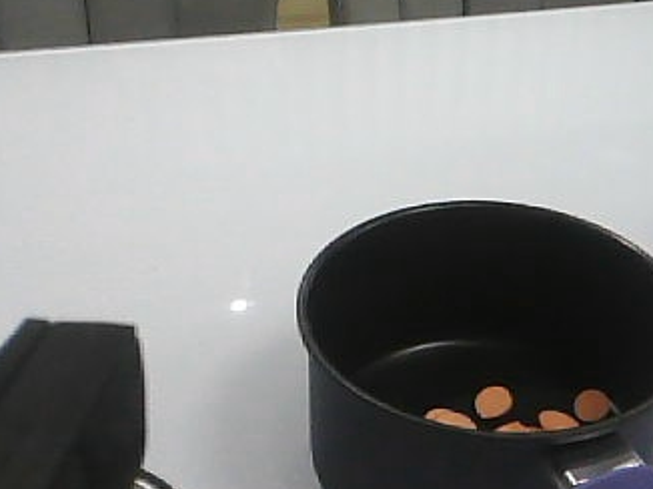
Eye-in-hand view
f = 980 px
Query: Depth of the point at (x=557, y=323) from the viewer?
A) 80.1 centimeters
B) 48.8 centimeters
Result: B
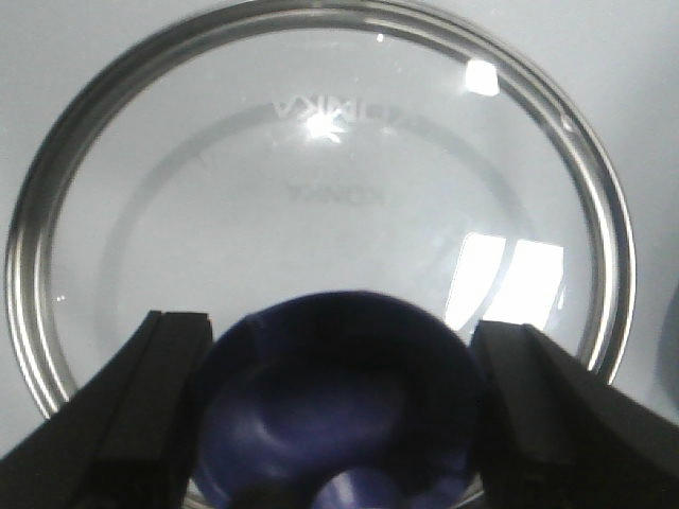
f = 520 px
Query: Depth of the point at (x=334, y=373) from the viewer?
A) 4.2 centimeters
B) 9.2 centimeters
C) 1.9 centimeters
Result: B
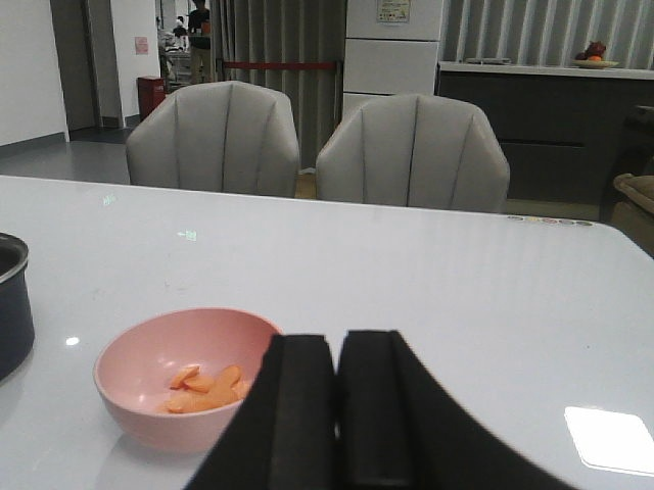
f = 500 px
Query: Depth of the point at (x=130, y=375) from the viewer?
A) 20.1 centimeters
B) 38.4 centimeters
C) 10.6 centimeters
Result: B
